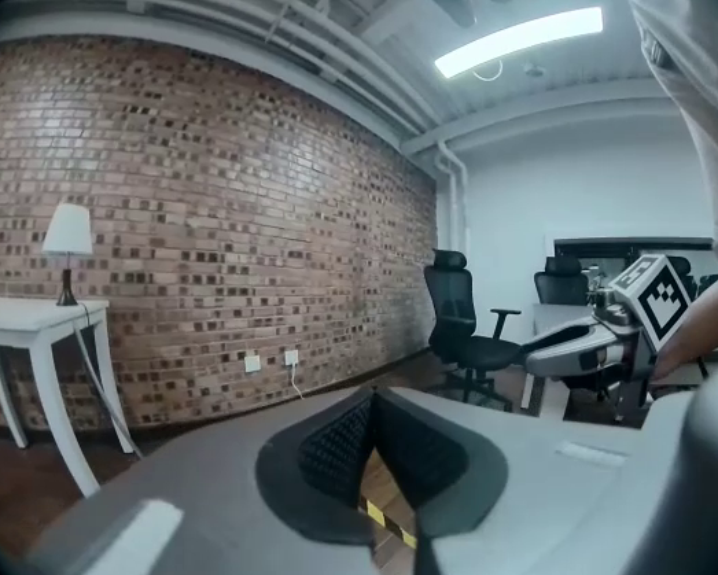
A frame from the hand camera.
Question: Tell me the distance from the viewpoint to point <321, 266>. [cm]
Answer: About 144.0 cm from the camera.

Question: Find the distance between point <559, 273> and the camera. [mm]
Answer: I'd estimate 1388 mm.

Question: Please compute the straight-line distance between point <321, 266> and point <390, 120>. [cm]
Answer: 181.4 cm

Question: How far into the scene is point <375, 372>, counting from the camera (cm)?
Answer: Approximately 181.7 cm.

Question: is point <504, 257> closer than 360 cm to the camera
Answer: yes

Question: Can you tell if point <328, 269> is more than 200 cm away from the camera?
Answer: no

